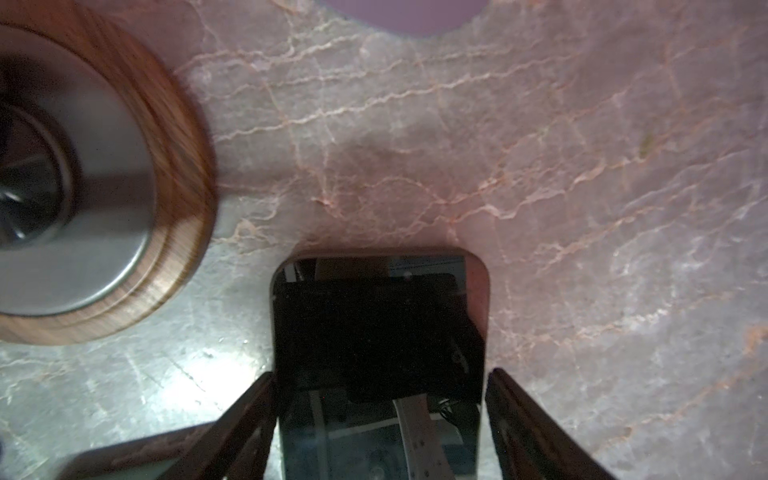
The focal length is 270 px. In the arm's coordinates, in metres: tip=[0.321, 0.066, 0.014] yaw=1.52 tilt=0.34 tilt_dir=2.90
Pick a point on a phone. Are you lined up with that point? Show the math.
Phone: pixel (380, 322)
Where the gripper would land: (376, 387)
Error right in the picture: about 0.001 m
Error up in the picture: about 0.023 m
Picture right, in the arm's axes = (cos(yaw), sin(yaw)) = (cos(1.52), sin(1.52)) = (0.051, 0.999)
Picture up, in the arm's axes = (-sin(yaw), cos(yaw)) = (-0.999, 0.051)
Move = error right * picture right + error up * picture up = 0.001 * (0.051, 0.999) + 0.023 * (-0.999, 0.051) = (-0.023, 0.002) m
Goal = tip + move = (0.321, 0.066) + (-0.023, 0.002) = (0.298, 0.068) m
Distance to move = sqrt((-0.023)^2 + 0.002^2) = 0.023 m
Lined up (within 0.02 m)? 0.023 >= 0.02, so no
